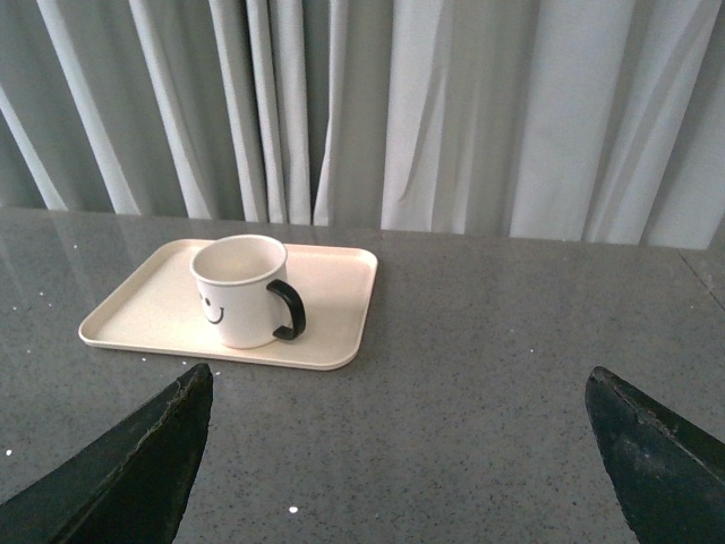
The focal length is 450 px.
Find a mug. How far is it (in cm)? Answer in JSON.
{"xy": [250, 303], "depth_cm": 41.6}
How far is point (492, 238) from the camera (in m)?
0.66
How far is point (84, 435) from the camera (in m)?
0.37
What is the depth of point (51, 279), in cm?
57.8
